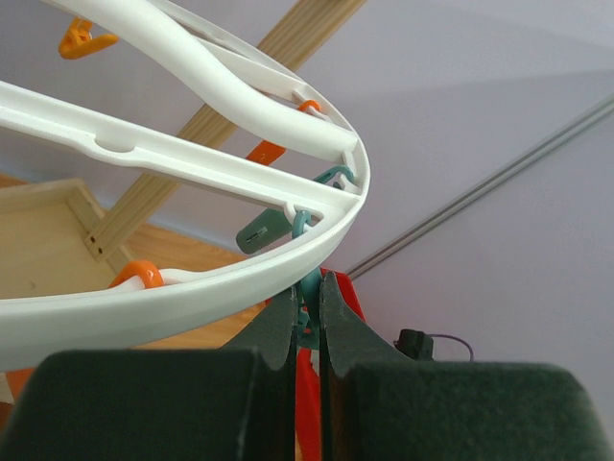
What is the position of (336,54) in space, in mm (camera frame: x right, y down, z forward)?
(36, -288, 599)

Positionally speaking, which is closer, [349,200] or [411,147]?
[349,200]

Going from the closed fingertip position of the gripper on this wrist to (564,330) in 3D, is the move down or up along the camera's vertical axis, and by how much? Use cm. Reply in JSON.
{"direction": "down", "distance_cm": 18.2}

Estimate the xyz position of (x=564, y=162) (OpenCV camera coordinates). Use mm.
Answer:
(585, -164, 862)

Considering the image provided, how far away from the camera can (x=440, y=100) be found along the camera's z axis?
28.37 inches

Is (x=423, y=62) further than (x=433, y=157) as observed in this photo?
No

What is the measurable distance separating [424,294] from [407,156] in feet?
1.273

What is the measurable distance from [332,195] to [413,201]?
0.837m

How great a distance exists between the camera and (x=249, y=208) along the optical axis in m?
0.822

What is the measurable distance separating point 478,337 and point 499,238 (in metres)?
0.244

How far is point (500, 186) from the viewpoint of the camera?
0.946m

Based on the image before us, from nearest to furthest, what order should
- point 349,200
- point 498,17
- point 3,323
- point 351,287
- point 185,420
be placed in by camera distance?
point 185,420 → point 3,323 → point 349,200 → point 498,17 → point 351,287

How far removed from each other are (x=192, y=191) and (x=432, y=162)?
20.90 inches

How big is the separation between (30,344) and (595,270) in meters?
0.939

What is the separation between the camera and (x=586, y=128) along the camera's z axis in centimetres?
85.2

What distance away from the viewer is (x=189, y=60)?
175mm

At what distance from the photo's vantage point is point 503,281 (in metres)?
0.876

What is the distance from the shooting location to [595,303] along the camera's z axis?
2.451 ft

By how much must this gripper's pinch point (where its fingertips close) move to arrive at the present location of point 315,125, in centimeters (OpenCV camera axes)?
(0.2, -7.9, 5.3)

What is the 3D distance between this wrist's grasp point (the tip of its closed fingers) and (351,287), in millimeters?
925

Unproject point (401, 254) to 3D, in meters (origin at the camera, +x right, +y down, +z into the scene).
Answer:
(0.254, 0.060, 1.082)

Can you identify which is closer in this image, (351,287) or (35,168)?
(35,168)

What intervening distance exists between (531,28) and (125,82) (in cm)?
68.1

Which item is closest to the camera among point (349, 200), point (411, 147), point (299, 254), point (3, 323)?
point (3, 323)

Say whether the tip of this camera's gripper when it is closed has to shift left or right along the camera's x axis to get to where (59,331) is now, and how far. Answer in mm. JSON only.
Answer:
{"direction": "left", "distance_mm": 57}

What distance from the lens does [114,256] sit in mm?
628

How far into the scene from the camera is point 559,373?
0.035 meters
